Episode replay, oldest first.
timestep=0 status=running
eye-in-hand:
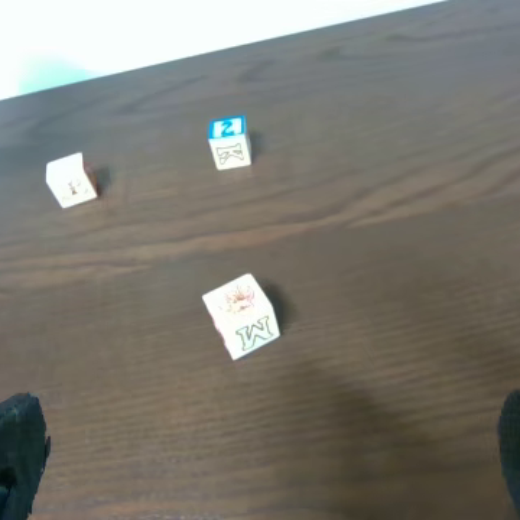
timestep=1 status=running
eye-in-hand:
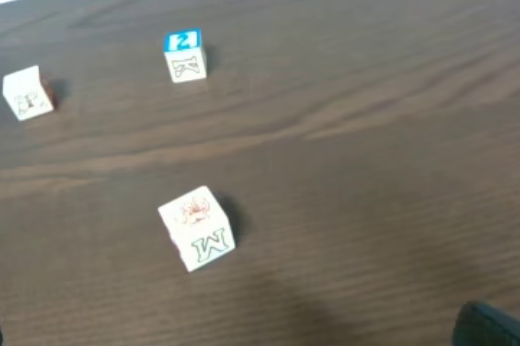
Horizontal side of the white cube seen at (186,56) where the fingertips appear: right
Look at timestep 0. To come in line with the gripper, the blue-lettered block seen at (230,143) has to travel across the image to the right.
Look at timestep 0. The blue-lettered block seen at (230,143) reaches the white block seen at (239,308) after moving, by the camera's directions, 1 inch to the right, 5 inches down and 5 inches back.
